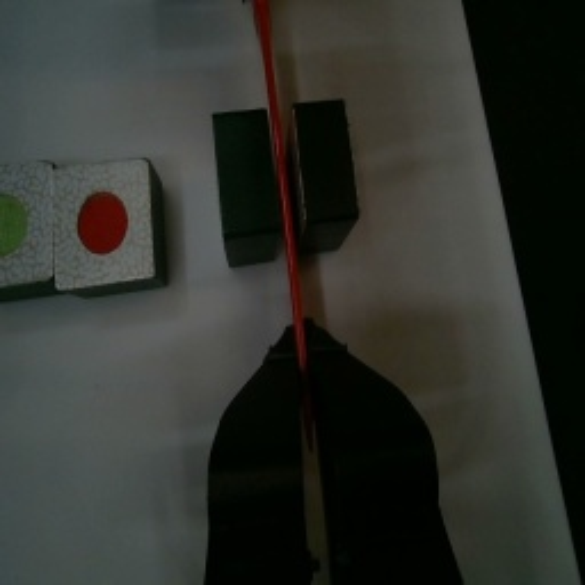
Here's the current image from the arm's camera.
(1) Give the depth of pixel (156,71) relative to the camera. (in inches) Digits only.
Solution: 5.9
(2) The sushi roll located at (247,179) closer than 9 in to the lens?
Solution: Yes.
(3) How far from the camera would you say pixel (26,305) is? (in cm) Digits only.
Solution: 14.0
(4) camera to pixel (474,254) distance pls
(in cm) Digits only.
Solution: 15.7
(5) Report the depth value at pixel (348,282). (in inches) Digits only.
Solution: 5.9
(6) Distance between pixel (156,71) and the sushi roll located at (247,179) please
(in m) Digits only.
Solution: 0.072
